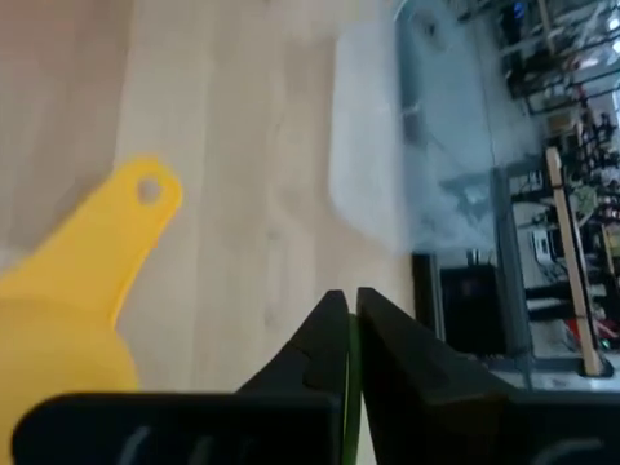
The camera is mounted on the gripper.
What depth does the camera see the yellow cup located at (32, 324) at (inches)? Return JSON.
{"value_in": 5.0}
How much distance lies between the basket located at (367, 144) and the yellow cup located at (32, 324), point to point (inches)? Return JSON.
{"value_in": 11.0}
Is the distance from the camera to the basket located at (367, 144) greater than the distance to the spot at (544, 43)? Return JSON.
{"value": false}
